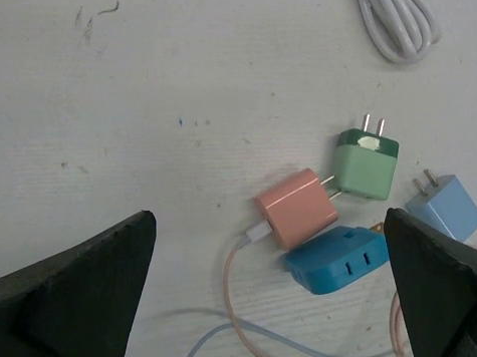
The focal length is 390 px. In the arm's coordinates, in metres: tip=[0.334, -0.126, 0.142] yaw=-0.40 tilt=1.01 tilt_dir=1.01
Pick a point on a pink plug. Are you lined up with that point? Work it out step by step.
Pink plug: pixel (296, 206)
Going straight down, the gripper lands at: (230, 212)
Gap right in the image ≈ 0.041 m
Gap up in the image ≈ 0.004 m
Image right, in the arm's axes = (cos(yaw), sin(yaw)) = (cos(-0.40), sin(-0.40)) = (0.921, -0.389)
Image up, in the arm's axes = (-sin(yaw), cos(yaw)) = (0.389, 0.921)
Move = gap right × image right + gap up × image up = 0.041 × (0.921, -0.389) + 0.004 × (0.389, 0.921) = (0.039, -0.012) m
New position = tip + move = (0.334, -0.126) + (0.039, -0.012) = (0.373, -0.138) m
Length of the move = √(0.039² + (-0.012)²) = 0.041 m
Lined up (within 0.02 m)? 0.041 ≥ 0.02, so no
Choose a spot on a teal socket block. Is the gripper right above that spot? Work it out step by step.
Teal socket block: pixel (335, 258)
Going straight down, the gripper lands at: (230, 212)
Gap right in the image ≈ 0.054 m
Gap up in the image ≈ -0.026 m
Image right, in the arm's axes = (cos(yaw), sin(yaw)) = (cos(-0.40), sin(-0.40)) = (0.921, -0.389)
Image up, in the arm's axes = (-sin(yaw), cos(yaw)) = (0.389, 0.921)
Move = gap right × image right + gap up × image up = 0.054 × (0.921, -0.389) + (-0.026) × (0.389, 0.921) = (0.040, -0.045) m
New position = tip + move = (0.334, -0.126) + (0.040, -0.045) = (0.374, -0.171) m
Length of the move = √(0.040² + (-0.045)²) = 0.060 m
Lined up (within 0.02 m)? 0.060 ≥ 0.02, so no
